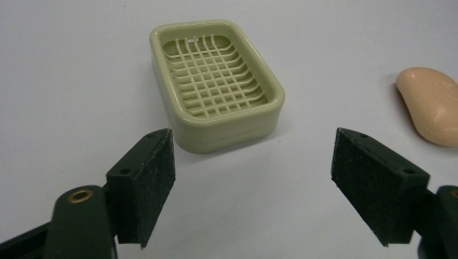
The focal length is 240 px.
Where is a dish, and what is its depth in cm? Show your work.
Location: (216, 81)
Edges: (164, 96), (267, 65)
Size in pixels = √((267 − 164)² + (96 − 65)²) = 108 px
Physical size ≈ 8.7 cm
Distance = focal length × physical size / size in pixels = 240 × 8.7 / 108 = 19.3 cm
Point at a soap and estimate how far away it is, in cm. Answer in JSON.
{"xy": [432, 110], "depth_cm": 19.9}
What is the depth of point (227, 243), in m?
0.141
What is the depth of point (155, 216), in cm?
8.0
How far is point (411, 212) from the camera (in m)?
0.067
